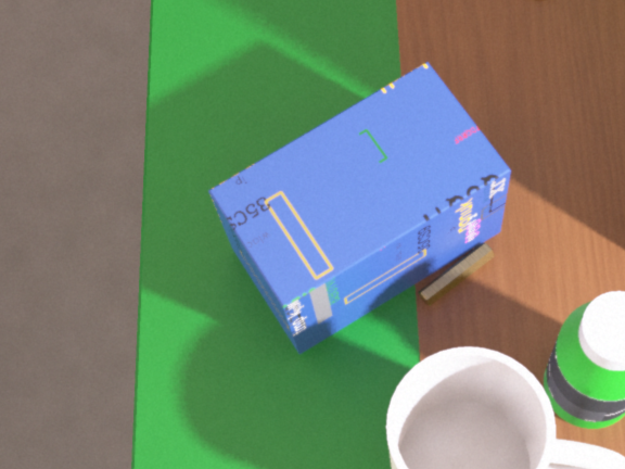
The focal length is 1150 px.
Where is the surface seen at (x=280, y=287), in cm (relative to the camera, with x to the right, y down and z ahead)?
(-1.4, 2.3, 51.2)

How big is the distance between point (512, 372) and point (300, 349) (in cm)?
12.3

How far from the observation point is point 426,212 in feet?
1.703

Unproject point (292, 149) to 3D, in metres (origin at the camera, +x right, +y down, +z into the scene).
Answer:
(-0.009, -0.040, 0.537)

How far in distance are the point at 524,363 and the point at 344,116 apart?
150 mm

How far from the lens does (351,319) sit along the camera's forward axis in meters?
0.576

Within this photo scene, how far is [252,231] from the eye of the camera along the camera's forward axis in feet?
1.715

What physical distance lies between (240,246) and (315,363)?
7.6 centimetres

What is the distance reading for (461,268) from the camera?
578mm

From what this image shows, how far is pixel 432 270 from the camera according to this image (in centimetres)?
58.3

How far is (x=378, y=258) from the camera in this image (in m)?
0.524

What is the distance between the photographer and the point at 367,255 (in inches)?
20.23

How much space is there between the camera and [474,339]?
0.573 meters

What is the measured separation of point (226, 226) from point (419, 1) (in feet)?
0.613

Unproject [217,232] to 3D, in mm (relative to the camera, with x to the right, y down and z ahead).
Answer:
(-50, -1, 607)

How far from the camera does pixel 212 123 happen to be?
63.2cm
